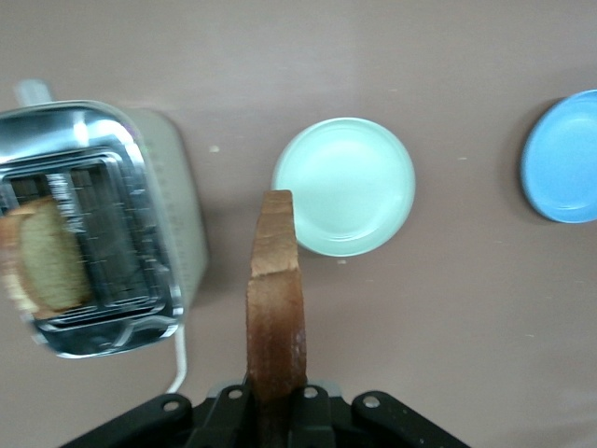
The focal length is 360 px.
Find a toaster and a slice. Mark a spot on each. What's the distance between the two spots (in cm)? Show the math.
Toaster: at (113, 165), depth ≈ 32.3 cm
Slice: at (42, 271), depth ≈ 31.8 cm
Gap in the image plane ≈ 11.2 cm
Depth gap = 32.3 - 31.8 = 0.5 cm
Total distance = √(gap in the image plane² + depth gap²) = √(11.2² + 0.5²) = 11.2 cm
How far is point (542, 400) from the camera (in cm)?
68.0
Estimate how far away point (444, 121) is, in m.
0.525
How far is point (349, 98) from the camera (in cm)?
50.4
